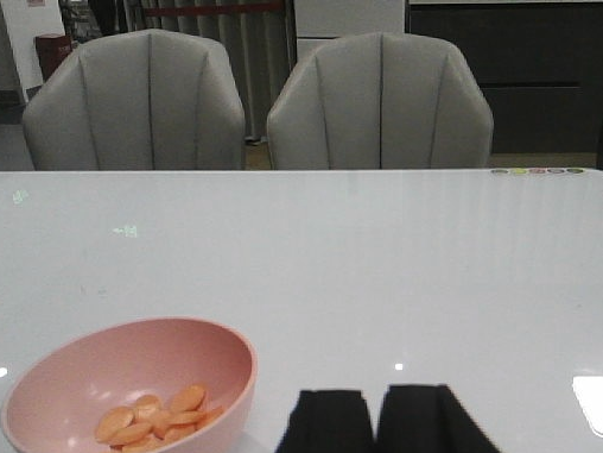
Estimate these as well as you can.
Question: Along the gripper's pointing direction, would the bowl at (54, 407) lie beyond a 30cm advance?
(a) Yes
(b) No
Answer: b

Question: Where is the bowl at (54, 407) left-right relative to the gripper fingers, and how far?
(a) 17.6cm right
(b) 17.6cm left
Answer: b

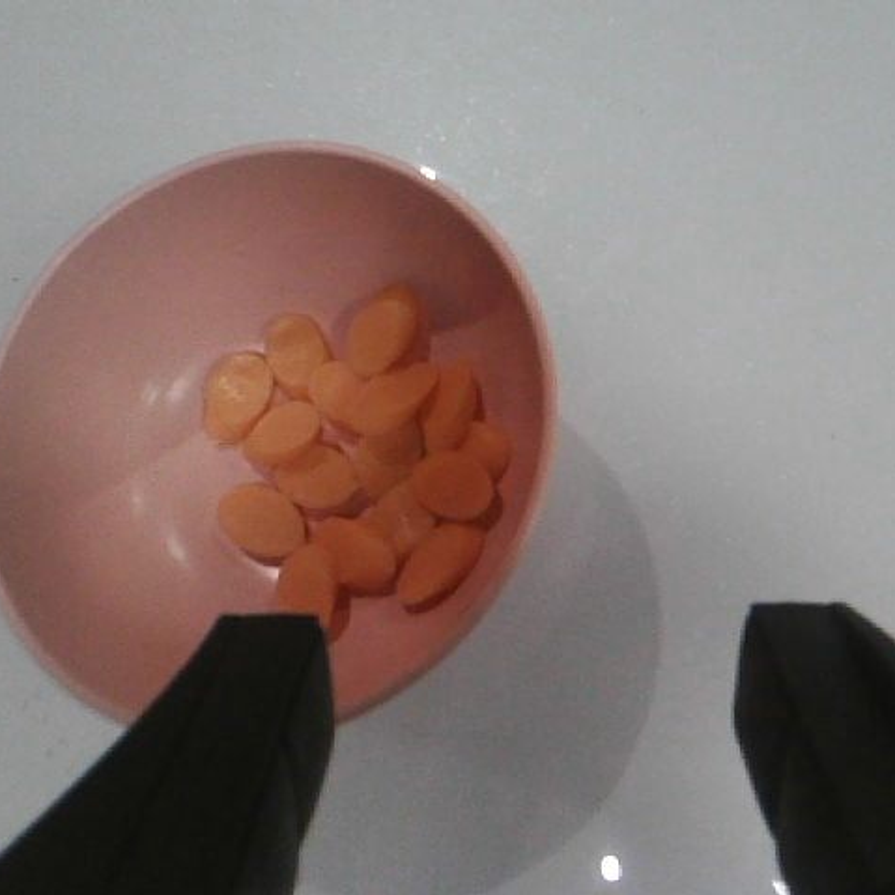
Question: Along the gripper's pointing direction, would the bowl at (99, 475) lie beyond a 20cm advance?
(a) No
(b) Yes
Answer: a

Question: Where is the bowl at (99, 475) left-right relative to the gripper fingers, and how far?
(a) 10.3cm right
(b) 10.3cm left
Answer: b

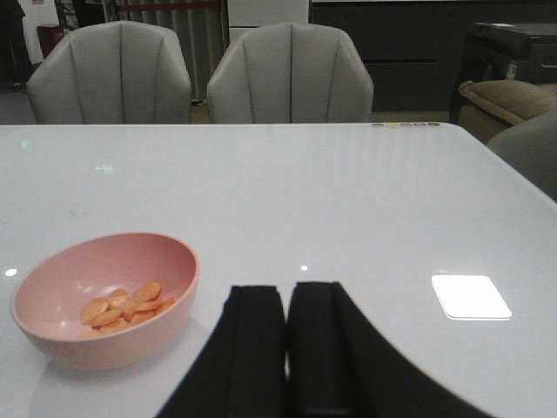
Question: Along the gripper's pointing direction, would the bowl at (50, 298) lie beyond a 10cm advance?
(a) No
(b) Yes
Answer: b

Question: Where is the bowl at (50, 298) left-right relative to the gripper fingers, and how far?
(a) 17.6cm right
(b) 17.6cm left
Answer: b

